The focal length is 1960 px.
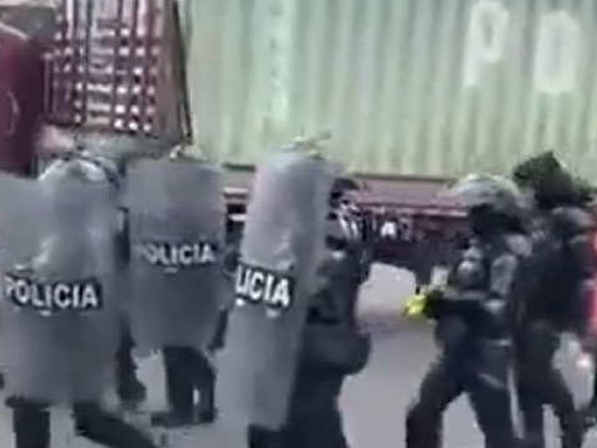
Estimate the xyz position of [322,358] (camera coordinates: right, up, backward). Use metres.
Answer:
(0.08, -0.46, -6.74)

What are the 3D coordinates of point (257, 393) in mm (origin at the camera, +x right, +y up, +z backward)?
(-141, -578, -6666)

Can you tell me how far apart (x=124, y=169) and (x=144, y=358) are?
177cm

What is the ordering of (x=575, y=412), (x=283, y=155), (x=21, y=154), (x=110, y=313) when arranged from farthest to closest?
(x=21, y=154) → (x=575, y=412) → (x=110, y=313) → (x=283, y=155)

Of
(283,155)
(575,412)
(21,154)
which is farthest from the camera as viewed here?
(21,154)

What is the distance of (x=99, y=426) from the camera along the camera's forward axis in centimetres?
784

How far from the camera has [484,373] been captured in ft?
25.3

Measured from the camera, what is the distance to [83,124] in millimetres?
13644

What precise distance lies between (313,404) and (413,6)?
776cm

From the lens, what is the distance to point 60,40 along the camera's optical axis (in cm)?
1442

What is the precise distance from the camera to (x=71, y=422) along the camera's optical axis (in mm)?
8720

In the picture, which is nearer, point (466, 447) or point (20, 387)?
point (20, 387)

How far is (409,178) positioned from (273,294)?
7958 mm

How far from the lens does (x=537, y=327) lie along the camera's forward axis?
362 inches

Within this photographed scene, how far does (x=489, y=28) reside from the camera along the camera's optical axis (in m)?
14.6

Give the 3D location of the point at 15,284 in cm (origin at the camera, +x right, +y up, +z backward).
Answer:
(-112, -24, -772)

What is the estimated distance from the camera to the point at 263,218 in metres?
6.64

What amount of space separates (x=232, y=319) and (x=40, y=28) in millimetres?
8361

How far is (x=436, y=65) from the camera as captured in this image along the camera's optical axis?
14399mm

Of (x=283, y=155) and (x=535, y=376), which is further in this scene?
(x=535, y=376)

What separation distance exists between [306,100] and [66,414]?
16.1ft

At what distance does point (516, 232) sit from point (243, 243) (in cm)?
129
